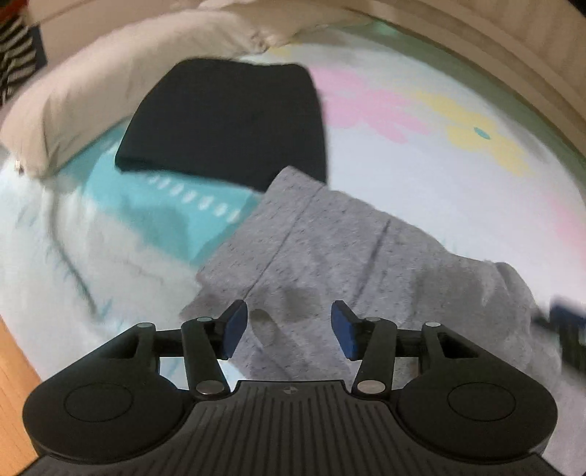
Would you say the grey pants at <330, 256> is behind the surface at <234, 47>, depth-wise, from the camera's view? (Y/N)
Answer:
N.
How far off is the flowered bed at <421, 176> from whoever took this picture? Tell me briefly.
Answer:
The camera is 31.8 cm from the flowered bed at <421, 176>.
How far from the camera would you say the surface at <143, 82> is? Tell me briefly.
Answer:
About 31.8 cm from the camera.
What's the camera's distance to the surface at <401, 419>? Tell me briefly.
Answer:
Approximately 5.2 cm.
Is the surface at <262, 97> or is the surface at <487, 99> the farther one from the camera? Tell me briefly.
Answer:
It would be the surface at <487, 99>.
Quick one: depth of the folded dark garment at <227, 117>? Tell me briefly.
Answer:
About 28.2 cm from the camera.
